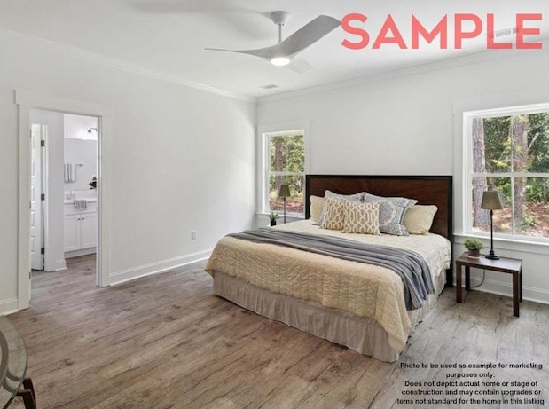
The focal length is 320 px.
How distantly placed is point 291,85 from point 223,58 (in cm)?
144

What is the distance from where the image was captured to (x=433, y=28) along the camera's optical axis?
3.03m

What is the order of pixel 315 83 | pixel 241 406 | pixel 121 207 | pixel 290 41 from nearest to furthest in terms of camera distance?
pixel 241 406
pixel 290 41
pixel 121 207
pixel 315 83

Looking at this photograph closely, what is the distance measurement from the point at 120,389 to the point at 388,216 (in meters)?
3.09

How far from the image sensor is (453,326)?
2.82 metres

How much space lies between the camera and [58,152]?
4.65m

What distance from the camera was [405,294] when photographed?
2.41 metres

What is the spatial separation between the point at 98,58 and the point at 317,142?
310 centimetres

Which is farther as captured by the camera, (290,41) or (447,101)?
(447,101)

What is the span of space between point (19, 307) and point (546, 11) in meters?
5.56

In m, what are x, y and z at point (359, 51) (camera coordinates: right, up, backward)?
(0.94, 1.70, -3.57)

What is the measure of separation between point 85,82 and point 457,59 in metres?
4.27

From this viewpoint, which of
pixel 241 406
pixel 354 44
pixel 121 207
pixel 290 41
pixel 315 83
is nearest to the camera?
pixel 241 406

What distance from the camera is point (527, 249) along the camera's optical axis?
11.3 feet

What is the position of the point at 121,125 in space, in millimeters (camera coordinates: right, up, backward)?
(-1888, 972, -3970)

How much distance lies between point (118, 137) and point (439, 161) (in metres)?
3.96

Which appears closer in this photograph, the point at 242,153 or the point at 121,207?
the point at 121,207

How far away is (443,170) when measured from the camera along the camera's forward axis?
395 centimetres

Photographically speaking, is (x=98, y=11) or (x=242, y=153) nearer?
(x=98, y=11)

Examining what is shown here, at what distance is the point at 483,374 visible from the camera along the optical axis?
7.11ft

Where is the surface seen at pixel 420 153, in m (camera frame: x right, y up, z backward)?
(1.87, 0.66, -4.11)

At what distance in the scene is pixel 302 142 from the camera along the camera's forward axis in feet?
17.8

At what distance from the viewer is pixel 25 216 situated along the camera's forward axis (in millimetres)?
3243
